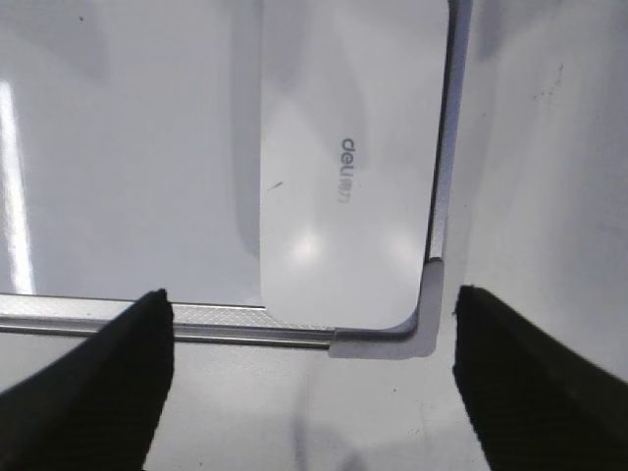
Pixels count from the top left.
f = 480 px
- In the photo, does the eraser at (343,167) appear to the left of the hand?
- No
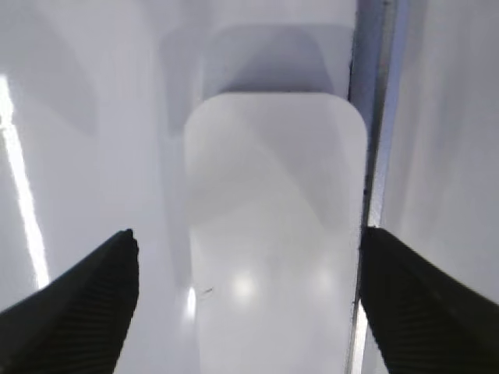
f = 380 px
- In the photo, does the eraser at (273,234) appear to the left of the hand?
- No
